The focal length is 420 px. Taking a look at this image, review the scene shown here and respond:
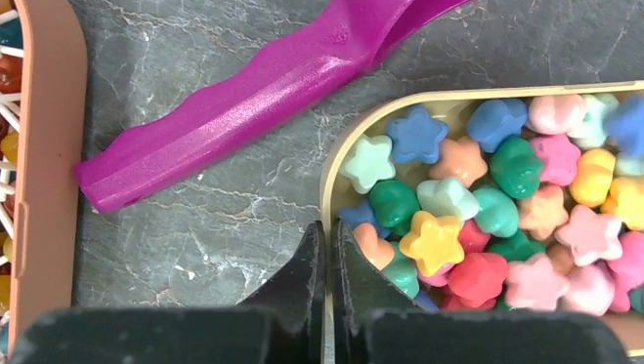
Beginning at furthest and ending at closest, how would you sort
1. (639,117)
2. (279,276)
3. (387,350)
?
1. (639,117)
2. (279,276)
3. (387,350)

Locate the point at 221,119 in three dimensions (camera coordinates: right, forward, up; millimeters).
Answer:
(-34, 143, 21)

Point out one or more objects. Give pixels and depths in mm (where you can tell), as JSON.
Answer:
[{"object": "candies", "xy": [548, 202], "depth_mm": 160}, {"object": "beige tray", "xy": [548, 88]}, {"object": "purple scoop", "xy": [314, 76], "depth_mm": 138}]

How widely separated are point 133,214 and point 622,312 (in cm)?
21.1

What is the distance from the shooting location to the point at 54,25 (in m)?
0.135

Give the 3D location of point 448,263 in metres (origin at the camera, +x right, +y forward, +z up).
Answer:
(0.046, 0.153, -0.030)

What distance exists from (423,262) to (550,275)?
0.053 metres

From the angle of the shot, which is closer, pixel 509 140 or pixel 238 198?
pixel 509 140

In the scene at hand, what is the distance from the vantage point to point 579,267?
0.165 metres

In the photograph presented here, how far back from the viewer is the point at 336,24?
0.440 feet

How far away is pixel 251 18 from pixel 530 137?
12.0cm

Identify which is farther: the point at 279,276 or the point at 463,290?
the point at 463,290

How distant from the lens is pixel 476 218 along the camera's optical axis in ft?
0.527

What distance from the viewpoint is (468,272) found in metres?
0.156

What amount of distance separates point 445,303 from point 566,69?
0.113 meters

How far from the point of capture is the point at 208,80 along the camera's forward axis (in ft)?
0.558

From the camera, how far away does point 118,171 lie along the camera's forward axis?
14.9 cm

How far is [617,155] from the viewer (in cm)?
16.2
